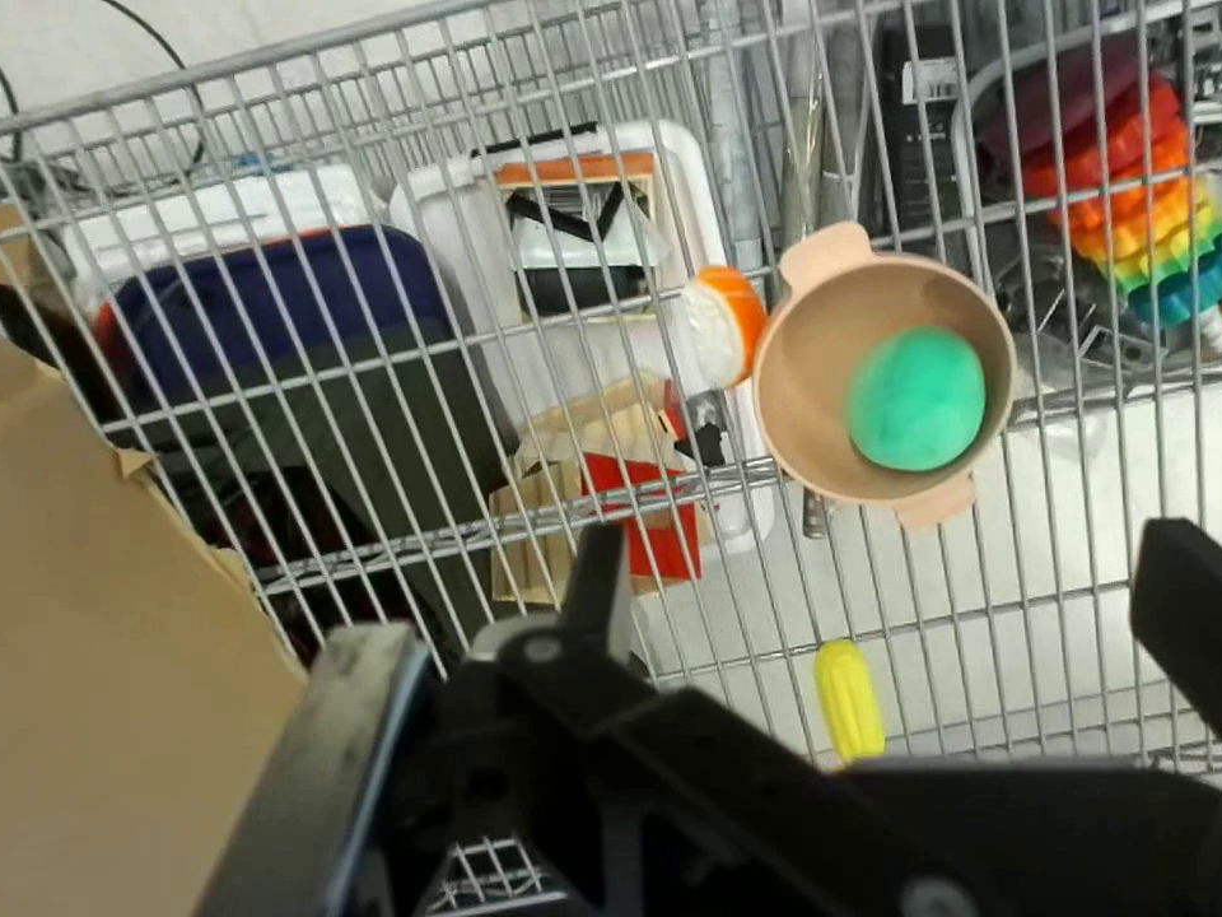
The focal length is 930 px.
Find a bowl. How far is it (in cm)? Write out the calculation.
Location: (807, 381)
Opposite edges: (824, 497), (930, 260)
Apparent span = √((930 − 824)² + (497 − 260)²) = 260 px
Real span ≈ 12.0 cm
Distance = focal length × real span / apparent span = 930 × 12.0 / 260 = 42.9 cm
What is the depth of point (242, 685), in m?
0.508
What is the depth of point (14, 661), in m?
0.406
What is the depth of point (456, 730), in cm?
10.9
